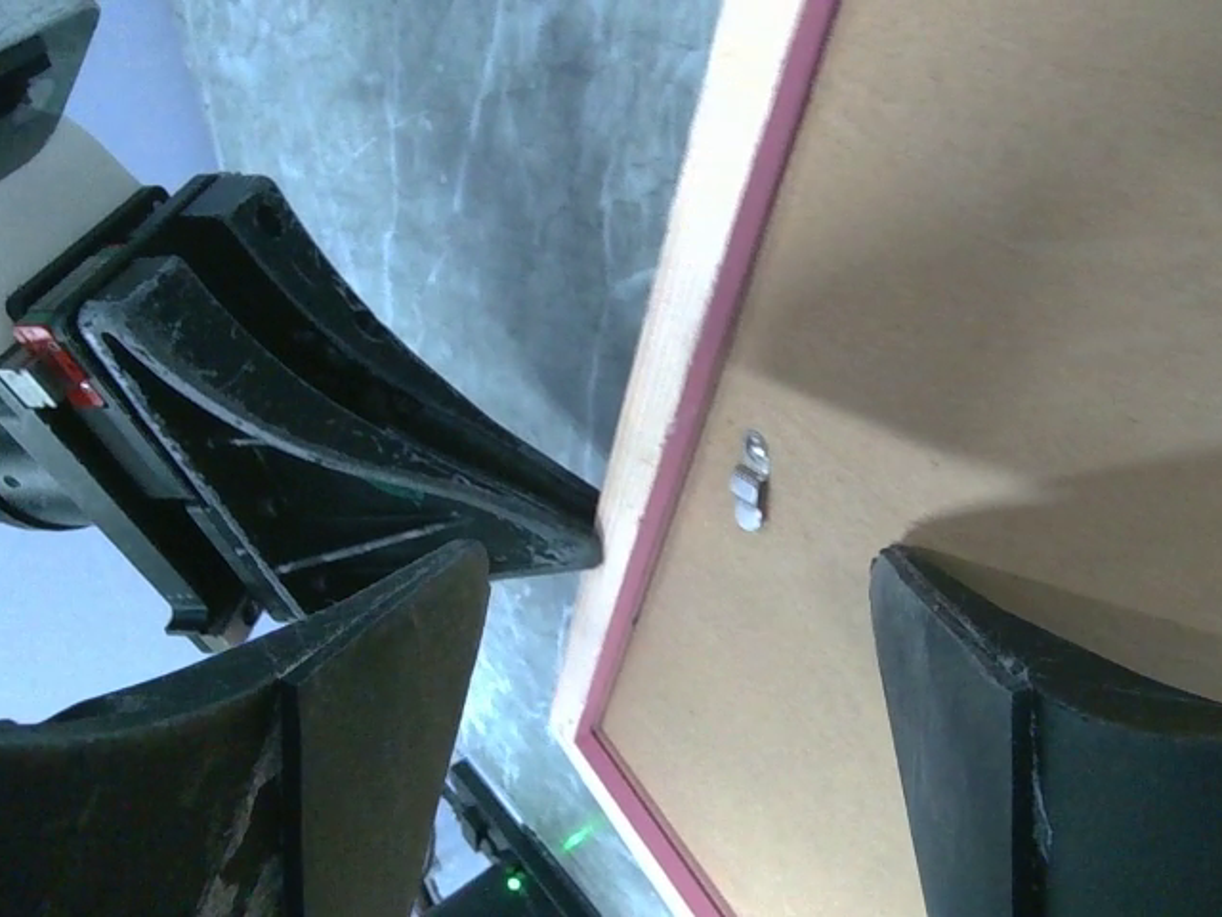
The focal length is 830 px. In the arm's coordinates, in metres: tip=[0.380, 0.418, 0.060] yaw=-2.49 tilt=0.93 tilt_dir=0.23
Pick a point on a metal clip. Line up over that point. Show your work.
Metal clip: pixel (749, 478)
Where the gripper would land: (806, 497)
Offset right in the picture ~ -0.015 m
Offset up in the picture ~ -0.001 m
Picture right, in the arm's axes = (cos(yaw), sin(yaw)) = (cos(-2.49), sin(-2.49)) = (-0.795, -0.606)
Picture up, in the arm's axes = (-sin(yaw), cos(yaw)) = (0.606, -0.795)
Move = offset right * picture right + offset up * picture up = -0.015 * (-0.795, -0.606) + (-0.001) * (0.606, -0.795) = (0.011, 0.010) m
Target = tip + move = (0.380, 0.418) + (0.011, 0.010) = (0.391, 0.428) m
Length of the move = sqrt(0.011**2 + 0.010**2) = 0.015 m
Lined up to begin with (within 0.02 m)? 0.015 < 0.02, so yes
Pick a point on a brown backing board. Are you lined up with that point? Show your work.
Brown backing board: pixel (1116, 363)
Where the gripper would land: (806, 497)
Offset right in the picture ~ 0.052 m
Offset up in the picture ~ 0.047 m
Picture right, in the arm's axes = (cos(yaw), sin(yaw)) = (cos(-2.49), sin(-2.49)) = (-0.795, -0.606)
Picture up, in the arm's axes = (-sin(yaw), cos(yaw)) = (0.606, -0.795)
Move = offset right * picture right + offset up * picture up = 0.052 * (-0.795, -0.606) + 0.047 * (0.606, -0.795) = (-0.013, -0.069) m
Target = tip + move = (0.380, 0.418) + (-0.013, -0.069) = (0.367, 0.349) m
Length of the move = sqrt((-0.013)**2 + (-0.069)**2) = 0.070 m
Lined up (within 0.02 m)? 0.070 >= 0.02, so no
